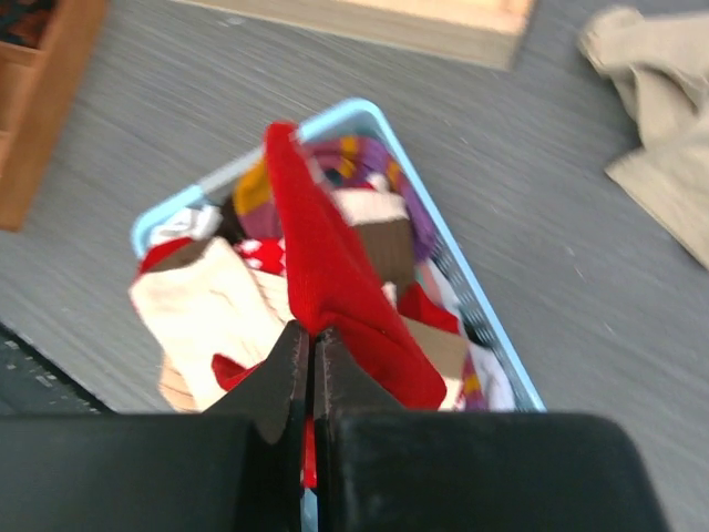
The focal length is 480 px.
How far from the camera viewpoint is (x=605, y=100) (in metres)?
0.413

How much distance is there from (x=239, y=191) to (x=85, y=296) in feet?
0.722

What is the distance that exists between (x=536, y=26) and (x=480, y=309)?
0.885ft

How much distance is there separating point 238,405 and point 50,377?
0.457 metres

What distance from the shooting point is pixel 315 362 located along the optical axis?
0.358 ft

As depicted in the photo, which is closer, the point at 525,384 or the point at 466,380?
the point at 525,384

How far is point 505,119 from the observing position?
420 mm

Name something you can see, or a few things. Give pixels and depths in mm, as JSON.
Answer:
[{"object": "red sock", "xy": [332, 266], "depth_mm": 149}]

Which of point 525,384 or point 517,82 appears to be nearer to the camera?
point 525,384

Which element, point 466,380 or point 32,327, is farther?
point 32,327

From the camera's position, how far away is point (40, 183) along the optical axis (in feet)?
1.535

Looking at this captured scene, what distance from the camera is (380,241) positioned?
12.92 inches

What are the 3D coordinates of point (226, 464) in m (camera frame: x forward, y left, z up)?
(0.033, 0.009, -0.014)

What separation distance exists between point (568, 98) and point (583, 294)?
16.5cm

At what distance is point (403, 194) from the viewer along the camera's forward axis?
1.141ft

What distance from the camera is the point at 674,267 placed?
1.277 ft

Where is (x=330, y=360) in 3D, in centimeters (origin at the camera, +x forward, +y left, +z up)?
(10.6, 0.5, -2.1)

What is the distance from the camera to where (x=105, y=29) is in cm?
48.3
